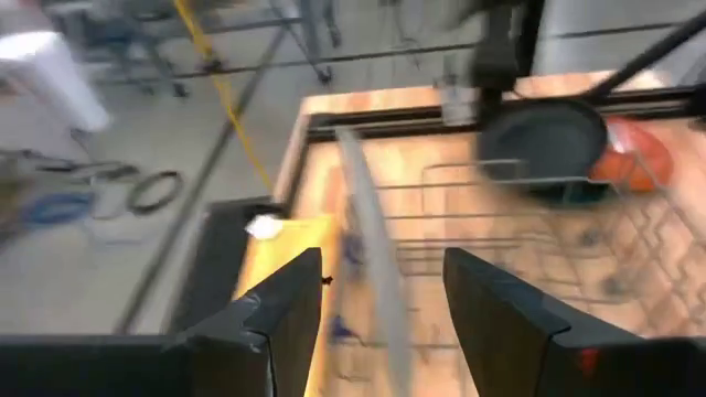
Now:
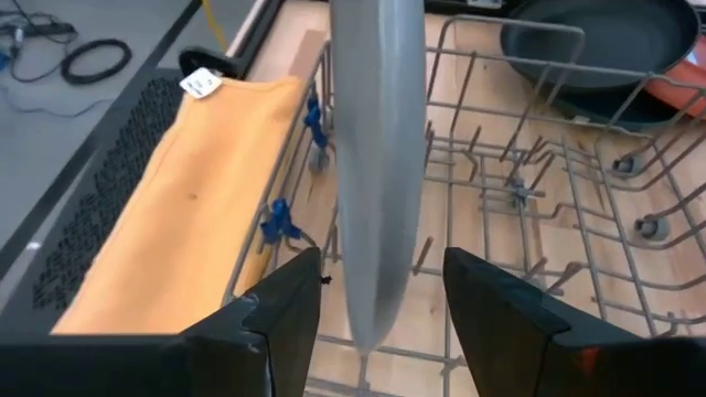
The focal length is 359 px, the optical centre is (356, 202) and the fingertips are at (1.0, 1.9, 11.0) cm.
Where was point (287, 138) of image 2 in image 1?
[331, 262]
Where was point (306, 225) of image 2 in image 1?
[354, 326]
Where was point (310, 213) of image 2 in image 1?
[356, 318]
